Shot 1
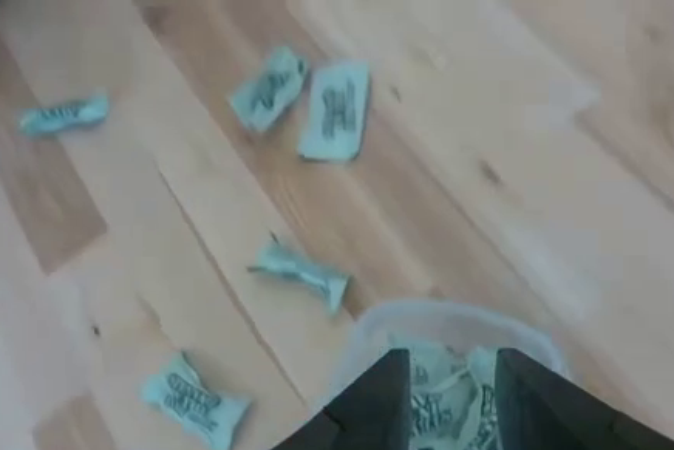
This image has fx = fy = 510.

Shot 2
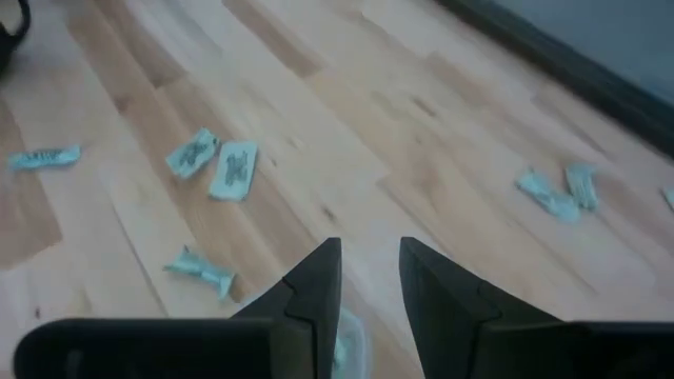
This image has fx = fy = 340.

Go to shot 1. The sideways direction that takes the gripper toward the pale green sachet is left.
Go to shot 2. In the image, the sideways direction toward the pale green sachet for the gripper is left.
